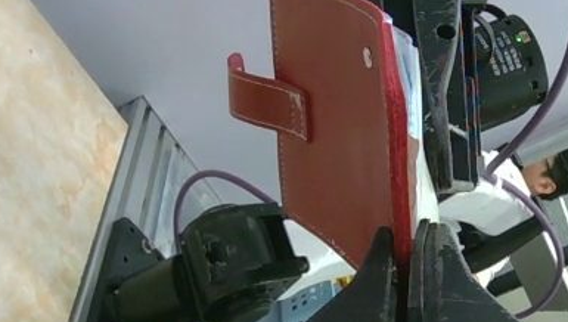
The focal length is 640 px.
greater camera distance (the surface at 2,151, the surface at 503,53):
the surface at 2,151
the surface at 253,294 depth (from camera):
495 mm
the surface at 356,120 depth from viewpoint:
142 mm
